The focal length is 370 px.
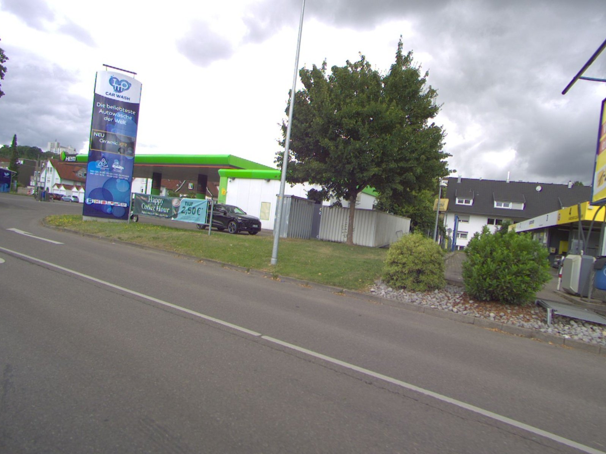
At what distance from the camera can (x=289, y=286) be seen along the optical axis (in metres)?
9.25

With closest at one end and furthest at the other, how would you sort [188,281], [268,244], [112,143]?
[188,281] < [268,244] < [112,143]

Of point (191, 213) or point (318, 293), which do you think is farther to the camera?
point (191, 213)

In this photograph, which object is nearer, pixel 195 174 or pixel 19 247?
pixel 19 247

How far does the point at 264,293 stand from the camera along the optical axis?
808 cm

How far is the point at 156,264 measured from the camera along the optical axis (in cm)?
1050

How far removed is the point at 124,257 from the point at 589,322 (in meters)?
11.6

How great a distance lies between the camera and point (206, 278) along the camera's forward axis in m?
9.11

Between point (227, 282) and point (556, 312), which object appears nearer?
point (556, 312)

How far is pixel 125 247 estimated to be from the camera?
13.7 meters

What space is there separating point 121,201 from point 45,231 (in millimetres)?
4436

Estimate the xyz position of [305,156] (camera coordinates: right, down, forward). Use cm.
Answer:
(11, -290, 1619)

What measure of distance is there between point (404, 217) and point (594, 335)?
51.0 feet

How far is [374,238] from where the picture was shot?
61.3 feet

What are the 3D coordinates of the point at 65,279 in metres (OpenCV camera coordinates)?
(-4.61, 0.98, 7.52)

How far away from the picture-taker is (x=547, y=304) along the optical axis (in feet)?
24.8

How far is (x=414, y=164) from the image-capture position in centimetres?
1401

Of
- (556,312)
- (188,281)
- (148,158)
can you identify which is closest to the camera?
(556,312)

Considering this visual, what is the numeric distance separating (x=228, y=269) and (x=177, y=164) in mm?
24390

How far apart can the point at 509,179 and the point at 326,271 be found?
63.6m

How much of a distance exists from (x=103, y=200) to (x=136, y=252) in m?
9.02

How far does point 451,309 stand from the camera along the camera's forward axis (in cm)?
771

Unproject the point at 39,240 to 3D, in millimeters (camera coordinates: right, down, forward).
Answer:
(-8916, 444, 13185)
